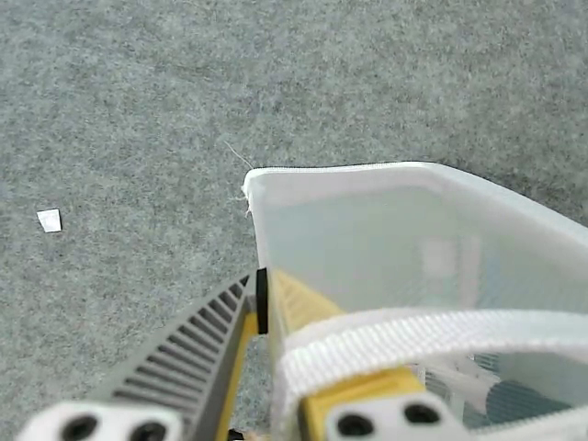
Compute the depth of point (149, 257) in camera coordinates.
around 0.270 m
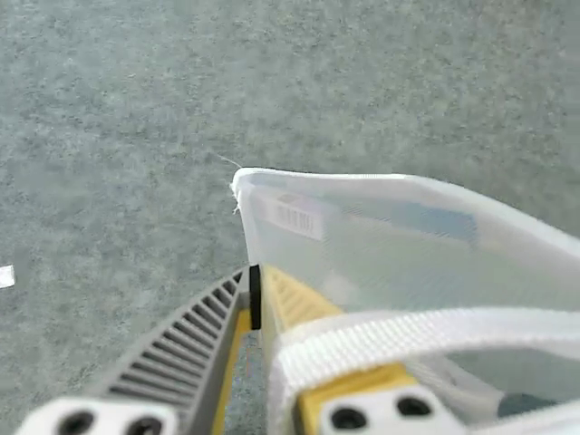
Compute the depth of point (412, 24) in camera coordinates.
around 0.382 m
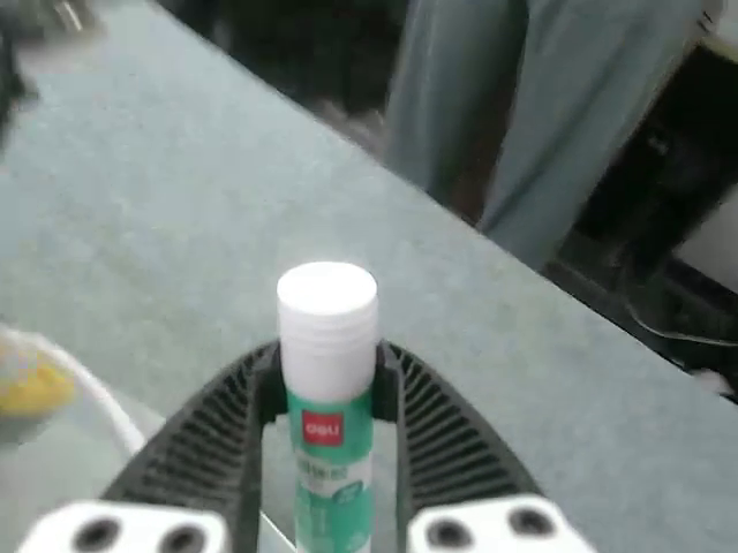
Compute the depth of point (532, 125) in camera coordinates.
around 0.746 m
